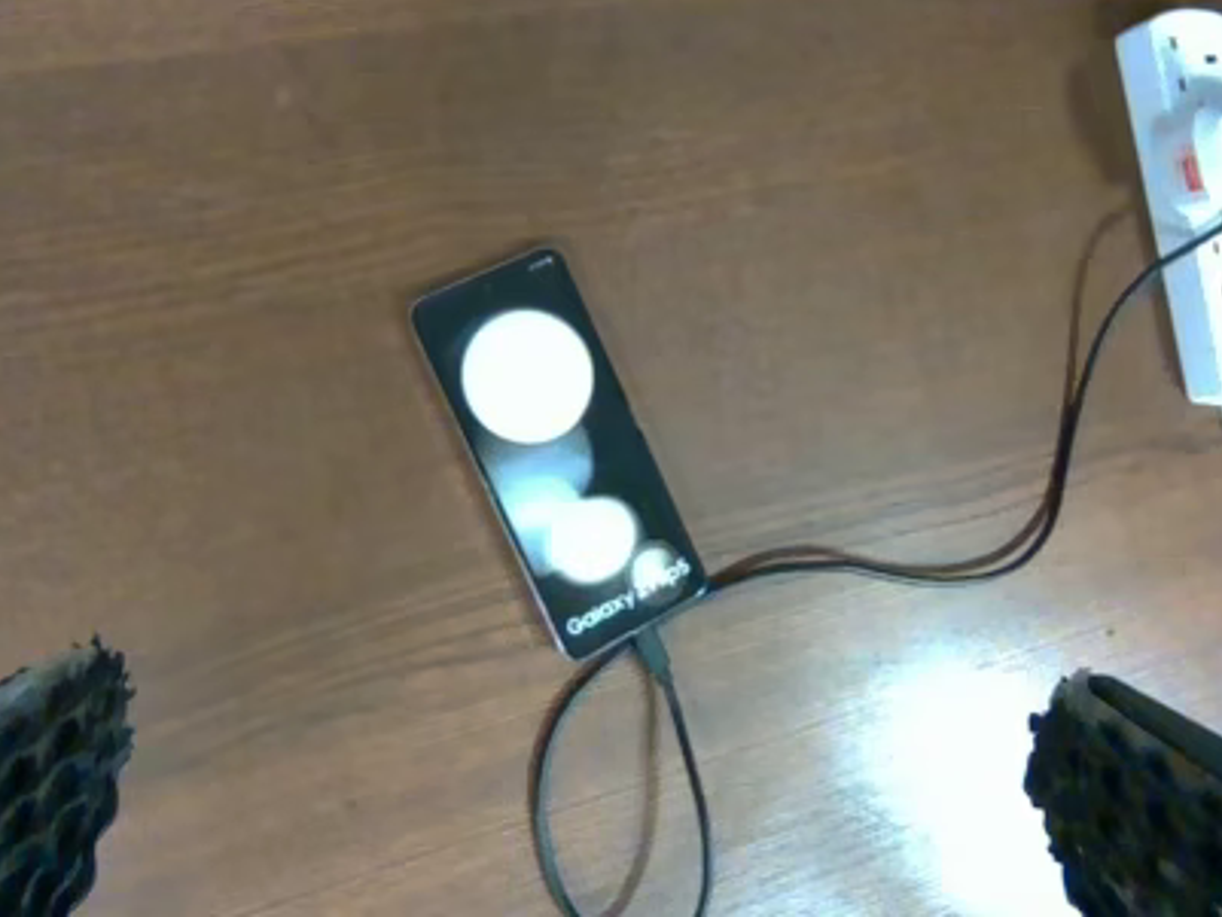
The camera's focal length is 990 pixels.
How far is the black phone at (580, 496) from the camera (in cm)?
42.0
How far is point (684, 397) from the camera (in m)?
0.446
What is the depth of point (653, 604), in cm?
42.5
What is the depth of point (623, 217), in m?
0.444
